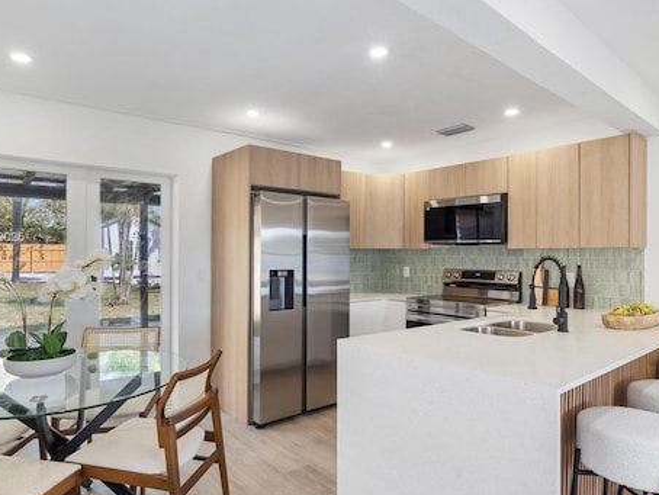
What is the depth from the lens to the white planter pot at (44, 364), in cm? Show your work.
Opposite edges: (3, 367), (76, 359)
Real size parallel to the image plane: about 33.1 cm
Size in the image = sqrt((76 - 3)^2 + (367 - 359)^2) = 73 px
Focal length: about 460 px
Depth = focal length * real size / size in the image = 460 * 33.1 / 73 = 208.6 cm
